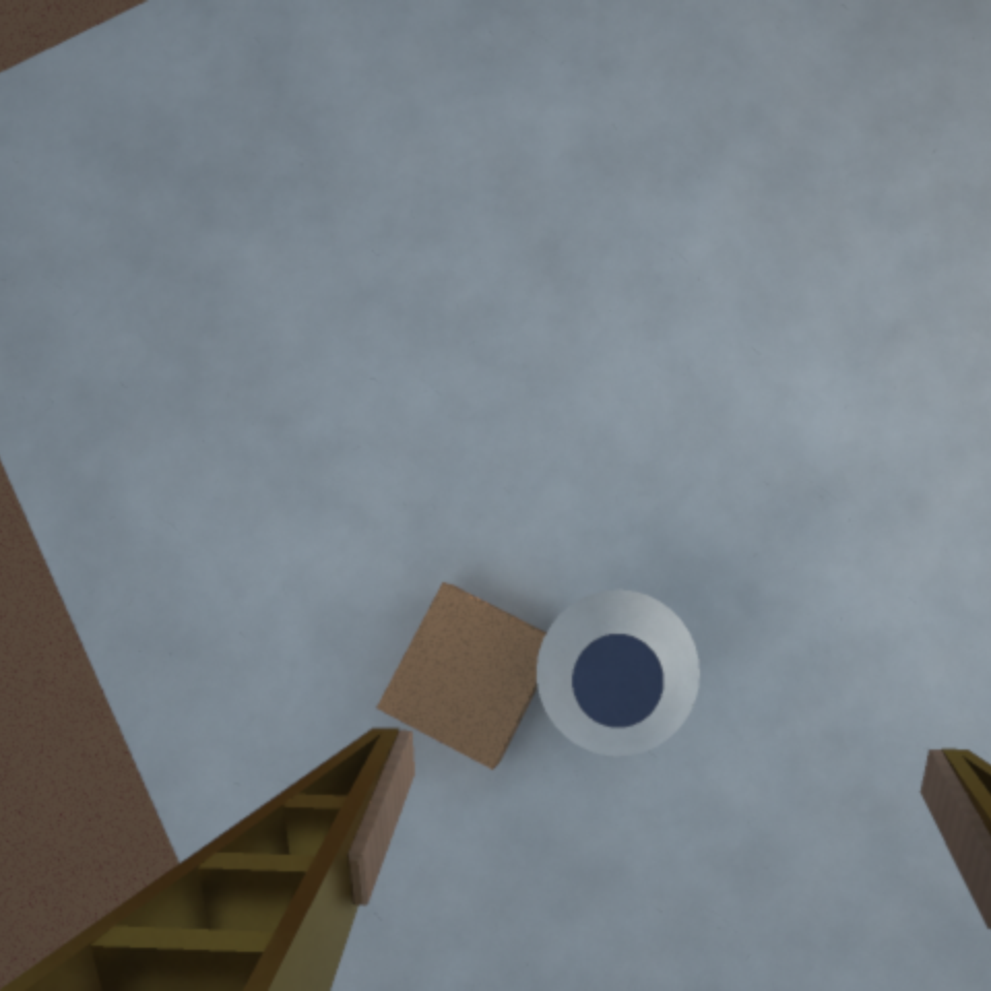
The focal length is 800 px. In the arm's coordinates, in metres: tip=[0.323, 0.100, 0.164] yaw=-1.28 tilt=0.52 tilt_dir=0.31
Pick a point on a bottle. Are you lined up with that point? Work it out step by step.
Bottle: at (618, 672)
Where the gripper would land: (637, 679)
Offset right in the image ~ -0.006 m
Offset up in the image ~ 0.002 m
Image right, in the arm's axes = (cos(yaw), sin(yaw)) = (cos(-1.28), sin(-1.28)) = (0.287, -0.958)
Image up, in the arm's axes = (-sin(yaw), cos(yaw)) = (0.958, 0.287)
Move = offset right * image right + offset up * image up = -0.006 * (0.287, -0.958) + 0.002 * (0.958, 0.287) = (0.000, 0.006) m
Target = tip + move = (0.323, 0.100) + (0.000, 0.006) = (0.323, 0.106) m
Length of the move = sqrt(0.000**2 + 0.006**2) = 0.006 m
Lined up (within 0.02 m)? 0.006 < 0.02, so yes
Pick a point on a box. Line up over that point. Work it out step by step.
Box: at (467, 676)
Where the gripper would land: (637, 679)
Offset right in the image ~ -0.084 m
Offset up in the image ~ -0.010 m
Image right, in the arm's axes = (cos(yaw), sin(yaw)) = (cos(-1.28), sin(-1.28)) = (0.287, -0.958)
Image up, in the arm's axes = (-sin(yaw), cos(yaw)) = (0.958, 0.287)
Move = offset right * image right + offset up * image up = -0.084 * (0.287, -0.958) + (-0.010) * (0.958, 0.287) = (-0.034, 0.078) m
Target = tip + move = (0.323, 0.100) + (-0.034, 0.078) = (0.289, 0.178) m
Length of the move = sqrt((-0.034)**2 + 0.078**2) = 0.085 m
Already lined up (within 0.02 m)? 0.085 >= 0.02, so no
